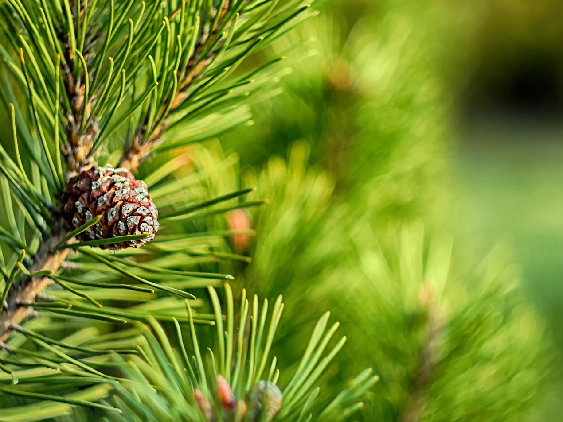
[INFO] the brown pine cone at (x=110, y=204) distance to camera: 28.3 centimetres
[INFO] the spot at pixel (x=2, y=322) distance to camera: 30.6 centimetres
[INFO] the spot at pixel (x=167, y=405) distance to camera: 29.6 centimetres
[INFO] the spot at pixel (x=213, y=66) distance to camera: 32.3 centimetres
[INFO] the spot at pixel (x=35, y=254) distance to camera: 31.2 centimetres
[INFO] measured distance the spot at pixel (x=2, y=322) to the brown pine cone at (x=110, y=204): 6.9 centimetres
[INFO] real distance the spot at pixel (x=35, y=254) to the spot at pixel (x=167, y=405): 8.1 centimetres
